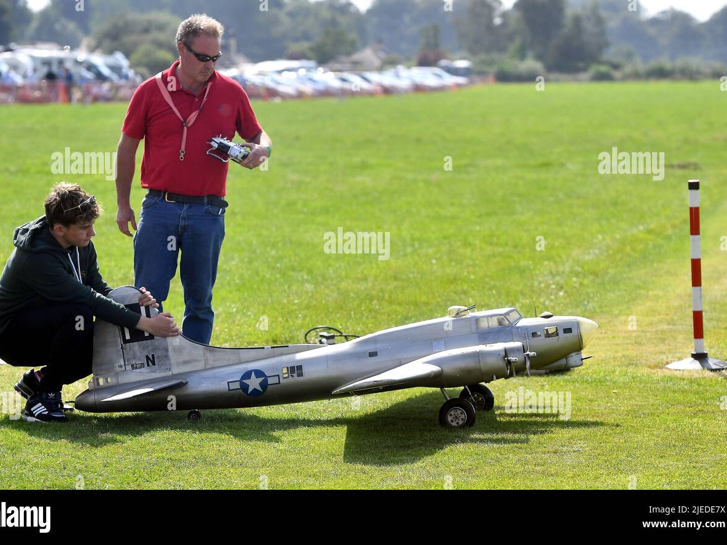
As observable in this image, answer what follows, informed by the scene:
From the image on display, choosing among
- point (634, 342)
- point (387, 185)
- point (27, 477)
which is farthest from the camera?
point (387, 185)

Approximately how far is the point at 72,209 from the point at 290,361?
2190mm

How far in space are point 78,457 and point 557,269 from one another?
36.9 feet

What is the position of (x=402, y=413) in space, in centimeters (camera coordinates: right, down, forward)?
(35, 126, 860)

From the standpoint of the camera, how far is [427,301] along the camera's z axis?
559 inches

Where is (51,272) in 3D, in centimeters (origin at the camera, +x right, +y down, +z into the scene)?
(-247, 0, 762)

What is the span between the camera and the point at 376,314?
43.9ft

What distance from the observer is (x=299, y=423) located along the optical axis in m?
8.21

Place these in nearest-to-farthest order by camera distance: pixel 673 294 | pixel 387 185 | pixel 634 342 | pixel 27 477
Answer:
pixel 27 477, pixel 634 342, pixel 673 294, pixel 387 185

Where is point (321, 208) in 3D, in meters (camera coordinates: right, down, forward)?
(-1.06, -1.61, 24.26)

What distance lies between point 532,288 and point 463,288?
109 cm

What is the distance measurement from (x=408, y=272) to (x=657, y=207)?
1086 centimetres

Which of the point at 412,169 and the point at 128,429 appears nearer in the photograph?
the point at 128,429

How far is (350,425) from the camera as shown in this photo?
26.7ft

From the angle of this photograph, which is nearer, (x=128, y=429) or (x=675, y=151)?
(x=128, y=429)

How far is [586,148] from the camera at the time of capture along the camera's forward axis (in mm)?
40191

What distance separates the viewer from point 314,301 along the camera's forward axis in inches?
562

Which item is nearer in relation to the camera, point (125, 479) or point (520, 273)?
point (125, 479)

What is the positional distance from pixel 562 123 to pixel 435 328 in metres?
46.4

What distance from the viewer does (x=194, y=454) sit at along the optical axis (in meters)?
7.10

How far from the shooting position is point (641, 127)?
162 ft

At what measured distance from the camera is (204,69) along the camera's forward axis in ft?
27.0

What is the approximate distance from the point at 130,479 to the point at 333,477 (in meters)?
1.37
